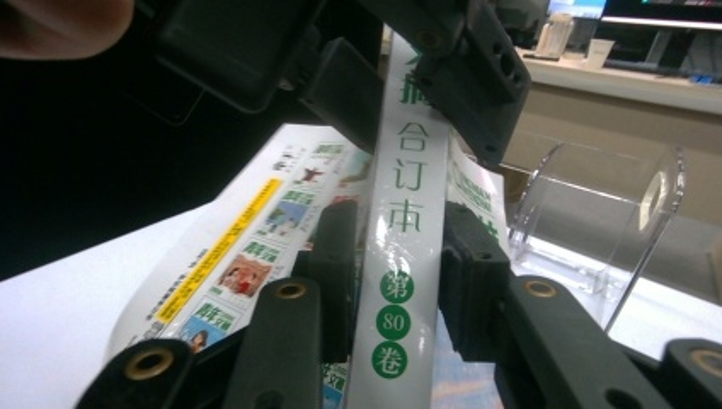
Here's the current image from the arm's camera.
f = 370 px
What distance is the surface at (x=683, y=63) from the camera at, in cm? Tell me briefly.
I'd say 152.7 centimeters.
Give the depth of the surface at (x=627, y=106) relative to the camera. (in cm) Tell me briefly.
125.8 centimeters or so.
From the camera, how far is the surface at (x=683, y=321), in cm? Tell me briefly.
Around 32.5 centimeters.
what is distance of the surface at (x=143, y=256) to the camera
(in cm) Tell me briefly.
34.3 centimeters from the camera.
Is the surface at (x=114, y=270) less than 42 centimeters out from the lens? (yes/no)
yes
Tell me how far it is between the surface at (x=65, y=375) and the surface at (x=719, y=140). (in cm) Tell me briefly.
The distance is about 163.4 centimeters.
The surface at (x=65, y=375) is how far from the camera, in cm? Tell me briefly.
Looks like 23.7 centimeters.
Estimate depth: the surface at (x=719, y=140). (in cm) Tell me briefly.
It's about 115.5 centimeters away.
